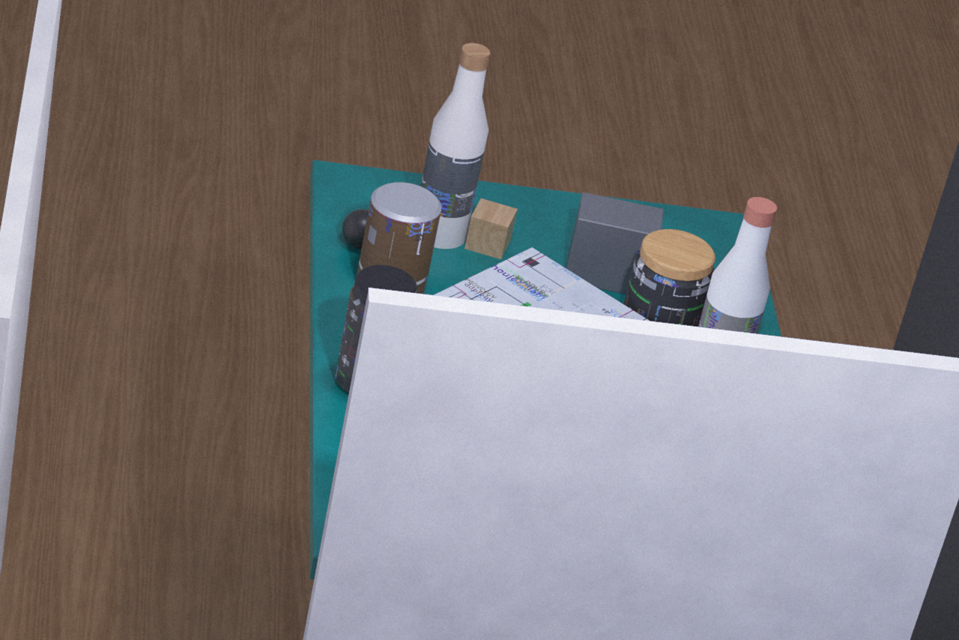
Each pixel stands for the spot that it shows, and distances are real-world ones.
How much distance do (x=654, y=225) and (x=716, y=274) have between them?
19.6 centimetres

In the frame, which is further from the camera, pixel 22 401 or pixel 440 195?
pixel 22 401

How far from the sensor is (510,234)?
10.093ft

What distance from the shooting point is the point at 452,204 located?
3.02 metres

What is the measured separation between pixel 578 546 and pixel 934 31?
3360mm

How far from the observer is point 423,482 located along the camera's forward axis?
2369 millimetres

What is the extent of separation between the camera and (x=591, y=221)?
118.13 inches

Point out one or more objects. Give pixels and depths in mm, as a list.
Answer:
- bottle (458, 148): 2985 mm
- cube (491, 228): 3043 mm

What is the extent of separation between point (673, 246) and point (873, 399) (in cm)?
58.6

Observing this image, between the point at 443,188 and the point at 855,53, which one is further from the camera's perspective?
the point at 855,53

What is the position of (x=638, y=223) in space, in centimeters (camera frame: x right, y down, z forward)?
(17.0, -10.3, 301.3)

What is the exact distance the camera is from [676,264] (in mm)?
2870

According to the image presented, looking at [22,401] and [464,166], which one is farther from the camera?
[22,401]

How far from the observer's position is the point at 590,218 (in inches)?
118.28

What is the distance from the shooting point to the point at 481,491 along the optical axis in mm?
2378

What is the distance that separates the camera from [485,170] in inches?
190.47

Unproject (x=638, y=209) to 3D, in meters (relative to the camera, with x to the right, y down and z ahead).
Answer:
(0.172, -0.119, 3.037)

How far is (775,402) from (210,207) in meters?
2.36
